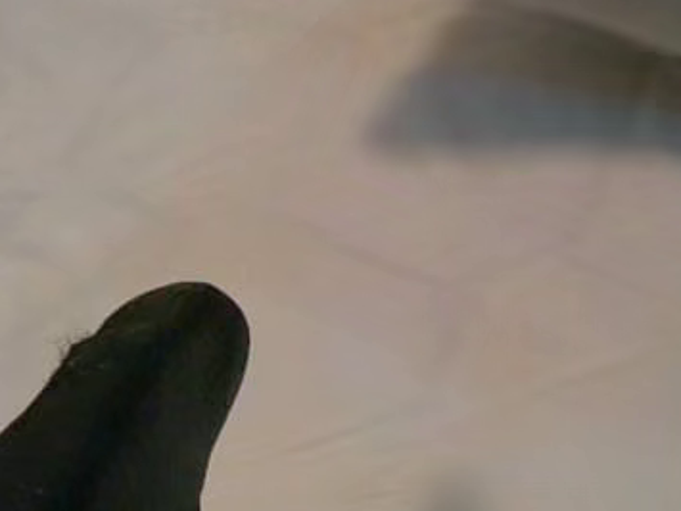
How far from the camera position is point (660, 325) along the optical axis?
0.206m

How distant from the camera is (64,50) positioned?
1.296 ft

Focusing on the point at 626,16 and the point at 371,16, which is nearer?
the point at 626,16

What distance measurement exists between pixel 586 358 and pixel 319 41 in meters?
0.177

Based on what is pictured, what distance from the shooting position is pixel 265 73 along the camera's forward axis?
324 mm

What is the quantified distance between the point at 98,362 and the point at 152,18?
1.083ft

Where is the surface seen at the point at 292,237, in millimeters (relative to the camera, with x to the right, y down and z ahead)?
(-16, -6, 272)

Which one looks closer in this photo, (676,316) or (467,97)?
(676,316)

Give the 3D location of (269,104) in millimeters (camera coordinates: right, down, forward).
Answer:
(-27, -59, 313)

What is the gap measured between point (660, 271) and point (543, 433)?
0.186 feet

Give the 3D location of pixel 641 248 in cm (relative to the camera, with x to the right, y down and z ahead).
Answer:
(8.7, -0.2, 21.9)

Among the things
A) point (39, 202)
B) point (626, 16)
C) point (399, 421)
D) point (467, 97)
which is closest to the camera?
point (626, 16)

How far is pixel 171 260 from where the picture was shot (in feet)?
0.947

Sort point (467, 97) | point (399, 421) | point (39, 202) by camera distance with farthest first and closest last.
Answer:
point (39, 202) > point (467, 97) > point (399, 421)

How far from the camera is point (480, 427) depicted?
211 mm

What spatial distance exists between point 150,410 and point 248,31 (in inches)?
11.47

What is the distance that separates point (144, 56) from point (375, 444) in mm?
225

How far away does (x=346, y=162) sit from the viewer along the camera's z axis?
0.281m

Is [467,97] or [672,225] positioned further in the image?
[467,97]

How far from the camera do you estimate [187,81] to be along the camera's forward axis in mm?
342

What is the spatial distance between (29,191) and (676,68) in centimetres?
26.0

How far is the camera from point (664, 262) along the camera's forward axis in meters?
0.214

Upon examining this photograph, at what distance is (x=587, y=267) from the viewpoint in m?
0.223
